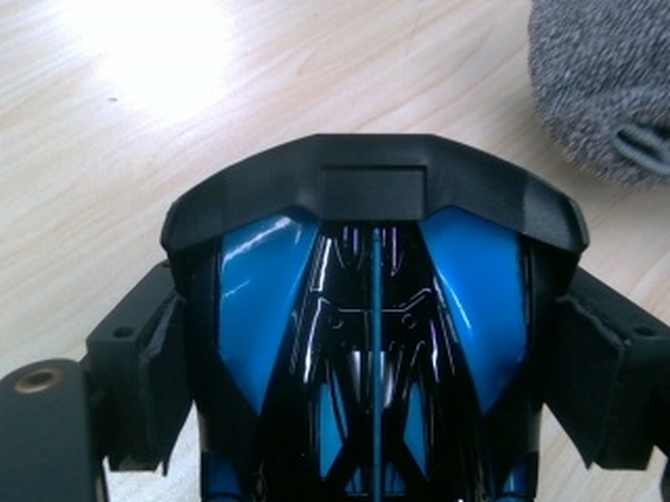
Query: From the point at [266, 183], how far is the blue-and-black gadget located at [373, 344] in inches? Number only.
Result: 1.2
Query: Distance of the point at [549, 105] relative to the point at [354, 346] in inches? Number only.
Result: 6.7
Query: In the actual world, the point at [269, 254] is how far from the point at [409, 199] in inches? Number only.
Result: 1.0
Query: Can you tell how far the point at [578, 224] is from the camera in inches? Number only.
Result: 3.0
